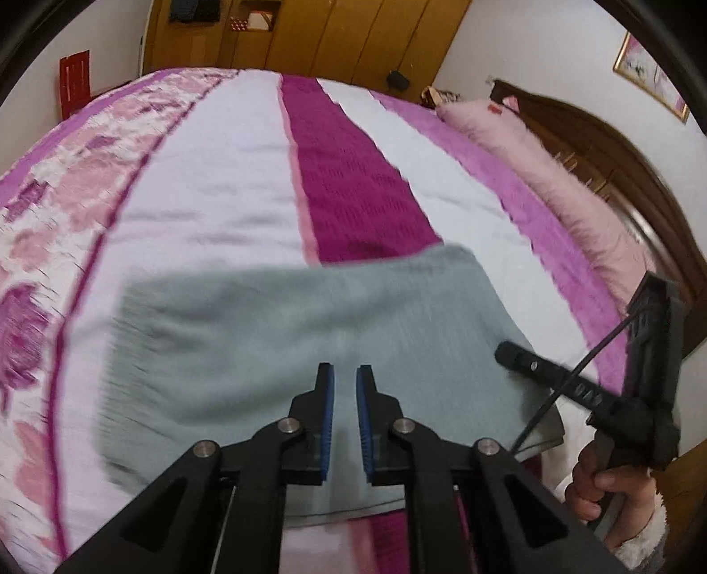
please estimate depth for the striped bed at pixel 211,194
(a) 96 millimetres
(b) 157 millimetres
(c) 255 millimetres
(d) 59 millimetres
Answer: (c) 255 millimetres
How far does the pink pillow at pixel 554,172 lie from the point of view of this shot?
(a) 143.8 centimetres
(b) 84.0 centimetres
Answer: (b) 84.0 centimetres
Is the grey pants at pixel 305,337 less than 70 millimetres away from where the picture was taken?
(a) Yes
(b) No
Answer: (b) No
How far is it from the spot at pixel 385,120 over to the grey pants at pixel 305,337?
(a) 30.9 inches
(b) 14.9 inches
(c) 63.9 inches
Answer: (a) 30.9 inches
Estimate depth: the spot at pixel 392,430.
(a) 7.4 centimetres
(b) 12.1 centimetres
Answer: (a) 7.4 centimetres
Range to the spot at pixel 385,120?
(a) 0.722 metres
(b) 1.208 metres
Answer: (a) 0.722 metres
